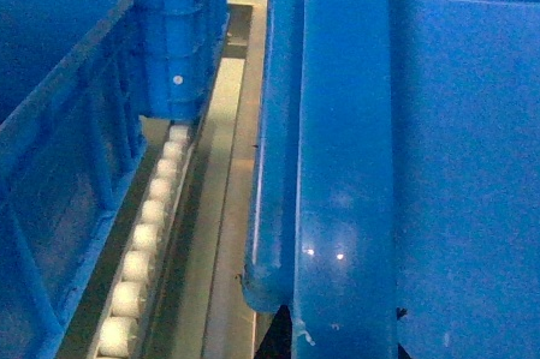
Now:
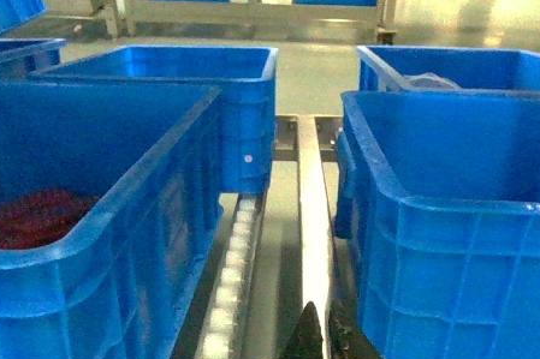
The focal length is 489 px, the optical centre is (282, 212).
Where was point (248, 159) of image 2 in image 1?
[177, 80]
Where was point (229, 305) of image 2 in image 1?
[138, 277]
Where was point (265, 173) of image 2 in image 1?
[199, 95]
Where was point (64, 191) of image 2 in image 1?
out of view
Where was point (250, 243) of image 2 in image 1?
[175, 186]
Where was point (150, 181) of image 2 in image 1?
out of view
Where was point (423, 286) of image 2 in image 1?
hidden
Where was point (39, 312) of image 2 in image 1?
out of view
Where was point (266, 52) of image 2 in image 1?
out of view
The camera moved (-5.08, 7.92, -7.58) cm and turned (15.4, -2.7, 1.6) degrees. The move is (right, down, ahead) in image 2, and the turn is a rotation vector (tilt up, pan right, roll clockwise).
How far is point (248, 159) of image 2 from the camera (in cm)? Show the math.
In image 1: (177, 80)
Lens distortion: small
Corrected for the turn = (177, 80) rotated by (-15.4, 2.7, -1.6) degrees = (202, 218)
Parallax in y = 218 - 159 = 59 px
Pixels from centre = 218 - 212 = 6 px
Depth = (focal length * move down - pixels from centre * move ahead) / parallax = (489 * 7.92 - 6 * (-7.58)) / 59 = (3872.88 - (-45.48)) / 59 = 3918.36 / 59 = 66.4 cm
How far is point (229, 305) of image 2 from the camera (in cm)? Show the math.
In image 1: (138, 277)
Lens distortion: small
Corrected for the turn = (138, 277) rotated by (-15.4, 2.7, -1.6) degrees = (157, 422)
Parallax in y = 422 - 305 = 117 px
Pixels from centre = 422 - 212 = 210 px
Depth = (focal length * move down - pixels from centre * move ahead) / parallax = (489 * 7.92 - 210 * (-7.58)) / 117 = (3872.88 - (-1591.8)) / 117 = 5464.68 / 117 = 46.7 cm
